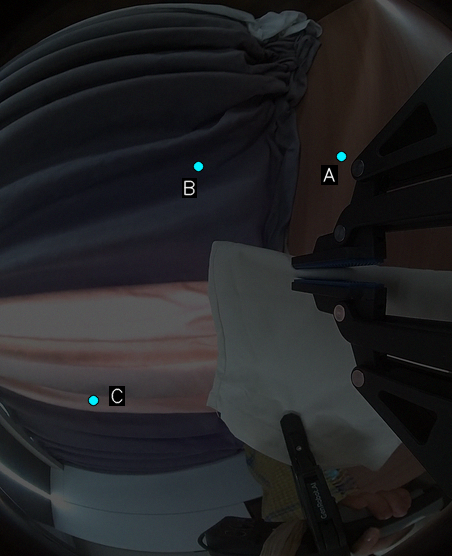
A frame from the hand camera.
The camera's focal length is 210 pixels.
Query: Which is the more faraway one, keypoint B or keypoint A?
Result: keypoint B
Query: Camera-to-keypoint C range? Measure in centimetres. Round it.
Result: 46 cm
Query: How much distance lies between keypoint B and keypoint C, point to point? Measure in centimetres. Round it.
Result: 72 cm
